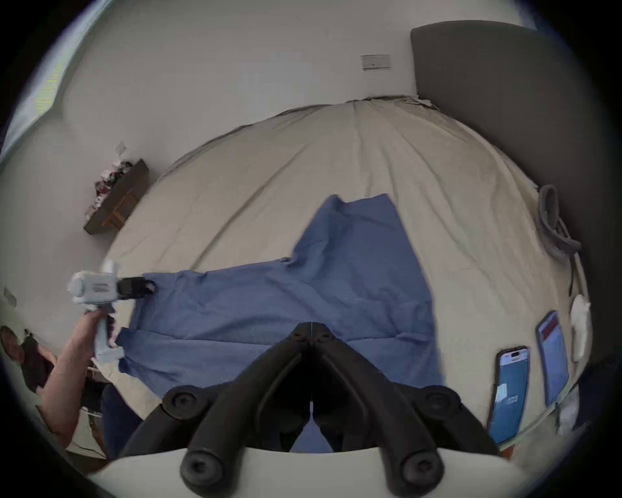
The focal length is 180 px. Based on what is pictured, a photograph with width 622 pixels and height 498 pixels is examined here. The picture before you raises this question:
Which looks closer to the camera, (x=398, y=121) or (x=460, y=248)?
(x=460, y=248)

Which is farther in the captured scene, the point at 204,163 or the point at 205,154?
the point at 205,154

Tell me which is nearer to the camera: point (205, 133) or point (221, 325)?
point (221, 325)

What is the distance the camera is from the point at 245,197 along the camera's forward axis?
46.3 centimetres

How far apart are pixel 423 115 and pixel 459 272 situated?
796 mm

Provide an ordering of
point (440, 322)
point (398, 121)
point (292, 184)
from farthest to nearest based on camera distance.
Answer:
point (398, 121)
point (292, 184)
point (440, 322)

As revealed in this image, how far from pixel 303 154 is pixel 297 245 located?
35.8 cm

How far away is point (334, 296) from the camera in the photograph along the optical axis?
0.251 metres

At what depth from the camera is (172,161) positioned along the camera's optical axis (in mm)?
1208

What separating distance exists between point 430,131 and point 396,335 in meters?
0.686

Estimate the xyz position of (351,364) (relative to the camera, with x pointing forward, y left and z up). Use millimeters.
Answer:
(64, -16, -46)

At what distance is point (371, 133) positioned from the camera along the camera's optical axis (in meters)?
0.531

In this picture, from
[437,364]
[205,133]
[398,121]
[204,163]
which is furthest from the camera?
[205,133]

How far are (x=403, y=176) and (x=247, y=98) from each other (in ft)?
3.824

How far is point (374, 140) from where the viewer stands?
0.495 meters

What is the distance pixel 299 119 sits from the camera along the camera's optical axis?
0.820 m

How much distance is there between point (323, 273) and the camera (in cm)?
27.7

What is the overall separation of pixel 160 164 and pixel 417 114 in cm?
196.4

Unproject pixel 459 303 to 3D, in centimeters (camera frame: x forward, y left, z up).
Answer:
(19.7, -20.9, -7.6)

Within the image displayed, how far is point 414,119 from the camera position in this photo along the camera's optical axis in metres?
0.565

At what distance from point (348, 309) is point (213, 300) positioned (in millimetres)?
235

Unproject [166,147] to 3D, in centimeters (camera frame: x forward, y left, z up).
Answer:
(108.7, 122.9, 86.3)

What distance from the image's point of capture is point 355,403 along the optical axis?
0.049m
